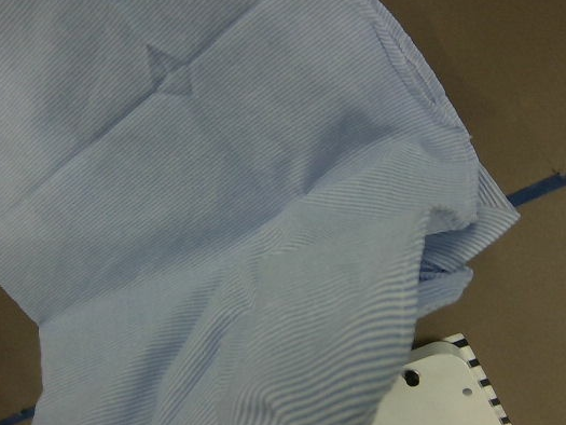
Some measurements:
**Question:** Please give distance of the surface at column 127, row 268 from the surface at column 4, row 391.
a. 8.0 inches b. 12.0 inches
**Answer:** a

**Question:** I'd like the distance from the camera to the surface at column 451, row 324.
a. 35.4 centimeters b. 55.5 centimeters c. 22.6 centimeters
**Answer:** a

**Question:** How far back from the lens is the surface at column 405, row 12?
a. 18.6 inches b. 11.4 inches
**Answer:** b

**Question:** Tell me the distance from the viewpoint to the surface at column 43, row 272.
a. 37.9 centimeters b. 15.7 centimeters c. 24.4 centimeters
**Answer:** a

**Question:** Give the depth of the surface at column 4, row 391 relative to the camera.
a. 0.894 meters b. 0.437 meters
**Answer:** b

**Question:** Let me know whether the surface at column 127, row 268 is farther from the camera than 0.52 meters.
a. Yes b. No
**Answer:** b

